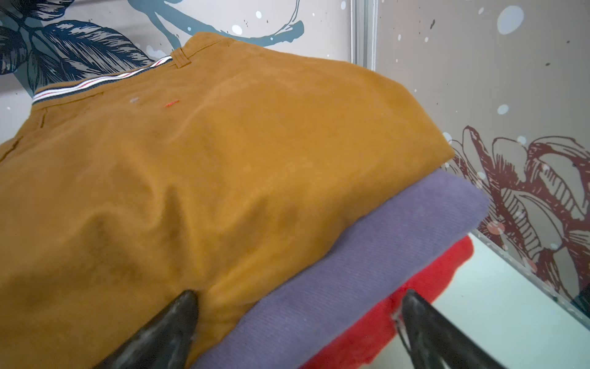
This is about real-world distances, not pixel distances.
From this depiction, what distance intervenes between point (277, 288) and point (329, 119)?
0.274 ft

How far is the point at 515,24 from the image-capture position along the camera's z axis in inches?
8.20

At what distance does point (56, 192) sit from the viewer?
0.340 ft

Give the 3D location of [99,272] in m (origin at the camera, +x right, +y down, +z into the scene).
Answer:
(-0.083, 0.035, 0.087)

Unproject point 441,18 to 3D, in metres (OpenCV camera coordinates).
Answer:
(0.196, -0.207, 0.280)

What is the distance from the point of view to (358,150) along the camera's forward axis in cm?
10.1

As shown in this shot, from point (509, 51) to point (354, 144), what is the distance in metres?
0.254

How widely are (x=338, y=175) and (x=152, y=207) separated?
0.087 metres

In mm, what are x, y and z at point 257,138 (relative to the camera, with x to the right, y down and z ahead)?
(-21, -22, 111)

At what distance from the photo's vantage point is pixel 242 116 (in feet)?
0.397

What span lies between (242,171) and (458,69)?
327 mm

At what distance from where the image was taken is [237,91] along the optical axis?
136 mm

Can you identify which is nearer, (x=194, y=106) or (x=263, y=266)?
(x=263, y=266)

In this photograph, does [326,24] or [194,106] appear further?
[326,24]

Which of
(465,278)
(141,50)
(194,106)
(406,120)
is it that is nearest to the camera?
(406,120)

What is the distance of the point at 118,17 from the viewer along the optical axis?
372 millimetres

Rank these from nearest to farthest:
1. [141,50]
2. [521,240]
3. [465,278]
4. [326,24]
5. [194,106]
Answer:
[194,106] < [465,278] < [521,240] < [141,50] < [326,24]

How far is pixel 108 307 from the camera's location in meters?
0.084

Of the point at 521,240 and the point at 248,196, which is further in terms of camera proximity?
the point at 521,240

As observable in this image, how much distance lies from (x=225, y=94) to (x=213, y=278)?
10.4 cm

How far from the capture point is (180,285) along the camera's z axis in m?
0.090

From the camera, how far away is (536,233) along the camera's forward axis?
236 millimetres

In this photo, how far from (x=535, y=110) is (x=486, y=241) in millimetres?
167
